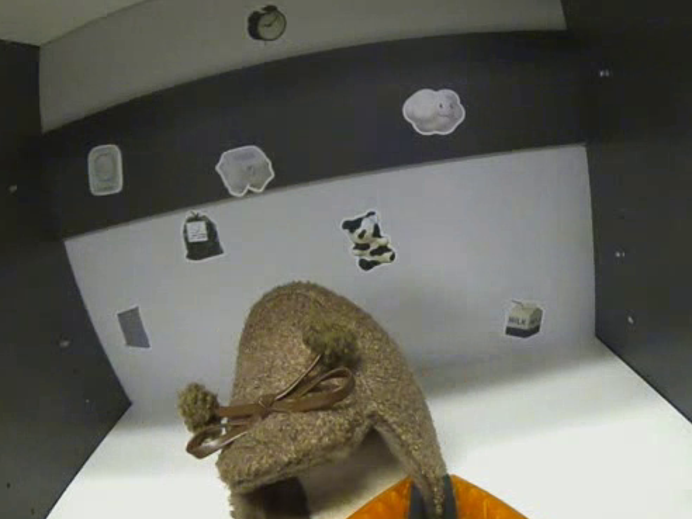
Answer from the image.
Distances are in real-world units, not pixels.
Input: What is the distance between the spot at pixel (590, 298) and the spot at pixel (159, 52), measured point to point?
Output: Just about 49.6 centimetres.
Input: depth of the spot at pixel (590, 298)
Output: Close to 40.0 centimetres.
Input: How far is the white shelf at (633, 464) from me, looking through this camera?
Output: I'd estimate 22.5 centimetres.
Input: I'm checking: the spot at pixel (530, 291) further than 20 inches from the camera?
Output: Nope.
